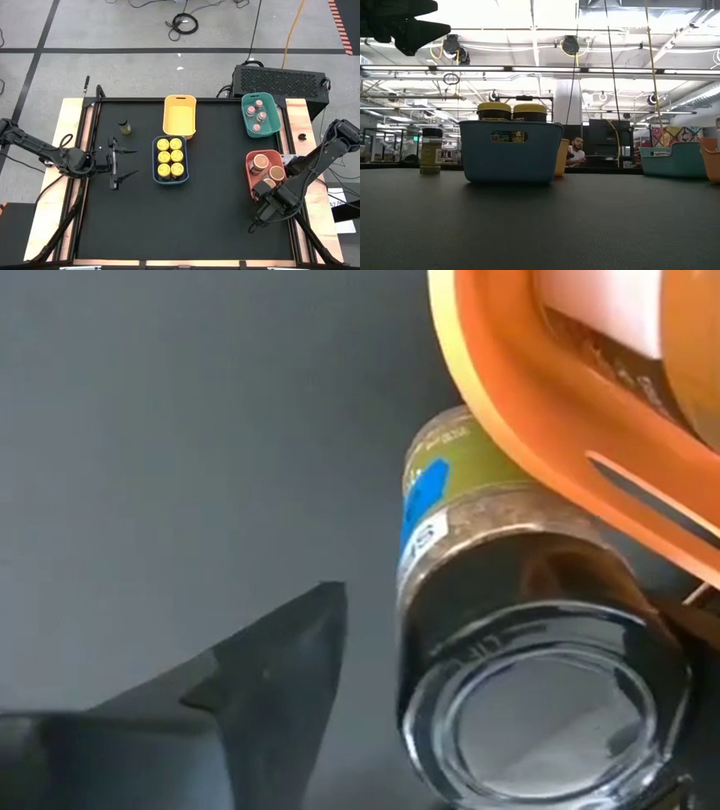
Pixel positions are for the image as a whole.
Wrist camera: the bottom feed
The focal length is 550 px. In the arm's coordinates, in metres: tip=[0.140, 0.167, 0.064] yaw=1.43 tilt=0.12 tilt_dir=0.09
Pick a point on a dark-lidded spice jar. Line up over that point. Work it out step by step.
Dark-lidded spice jar: at (532, 659)
Where the gripper would land: (495, 604)
Offset right in the image: about 0.001 m
Offset up in the image: about 0.013 m, after correcting for the viewing angle (in raw pixels, the point is below the landing spot)
Image right, in the arm's axes = (cos(yaw), sin(yaw)) = (cos(1.43), sin(1.43)) = (0.140, 0.990)
Image up, in the arm's axes = (-sin(yaw), cos(yaw)) = (-0.990, 0.140)
Move = offset right * image right + offset up * image up = 0.001 * (0.140, 0.990) + 0.013 * (-0.990, 0.140) = (-0.013, 0.003) m
New position = tip + move = (0.140, 0.167) + (-0.013, 0.003) = (0.127, 0.170) m
Length of the move = sqrt((-0.013)^2 + 0.003^2) = 0.013 m
Lined up before the move (within 0.02 m)? 0.013 < 0.02, so yes
